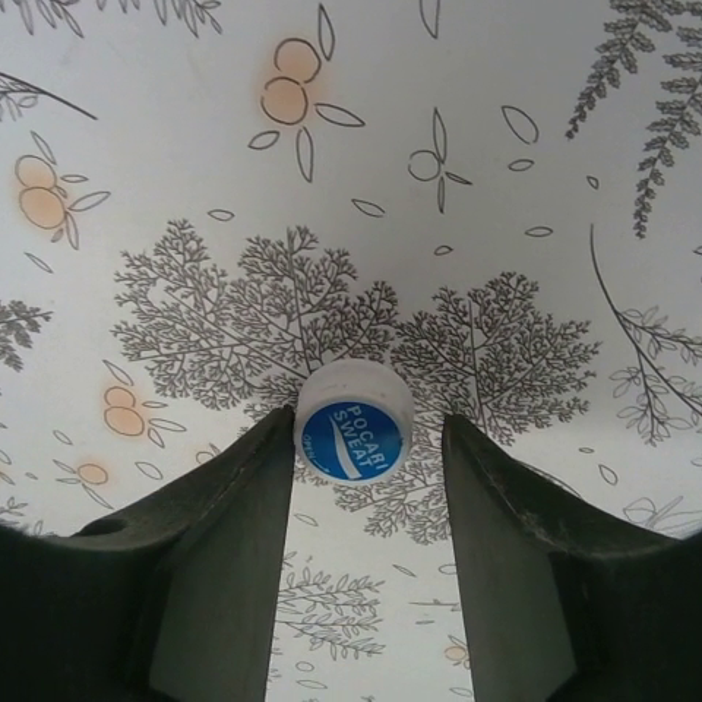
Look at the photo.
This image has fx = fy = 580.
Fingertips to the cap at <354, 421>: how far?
Approximately 12 mm.
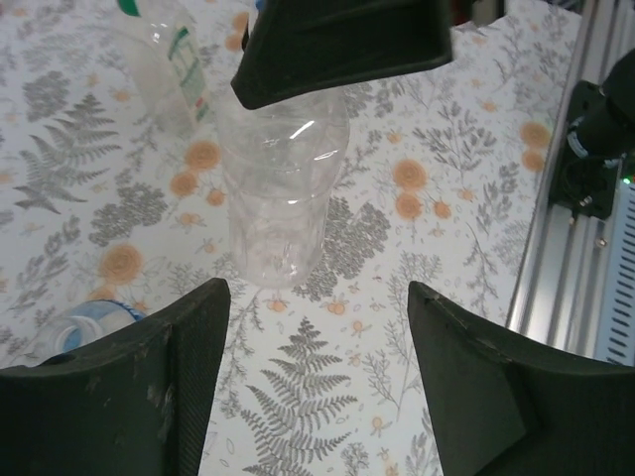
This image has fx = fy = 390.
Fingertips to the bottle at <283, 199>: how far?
Approximately 58 mm.
